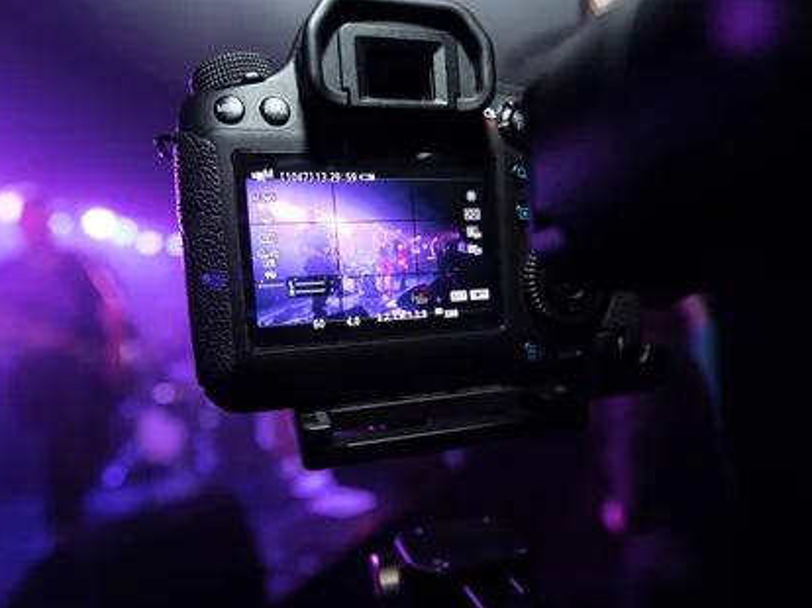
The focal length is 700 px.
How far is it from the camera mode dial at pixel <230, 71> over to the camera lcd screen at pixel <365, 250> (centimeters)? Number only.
5.4
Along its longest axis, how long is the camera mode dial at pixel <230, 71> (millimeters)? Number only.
21
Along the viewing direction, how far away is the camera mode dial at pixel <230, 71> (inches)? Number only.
6.7
